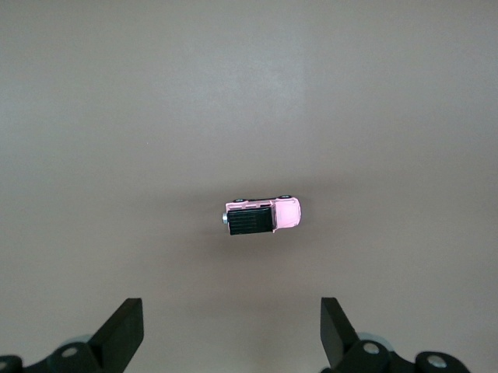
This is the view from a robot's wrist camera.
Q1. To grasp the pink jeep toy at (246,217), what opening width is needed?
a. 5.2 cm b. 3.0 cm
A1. a. 5.2 cm

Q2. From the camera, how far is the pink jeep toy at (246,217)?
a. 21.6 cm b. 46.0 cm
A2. b. 46.0 cm

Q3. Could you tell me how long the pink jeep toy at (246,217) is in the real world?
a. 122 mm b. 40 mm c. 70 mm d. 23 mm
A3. a. 122 mm

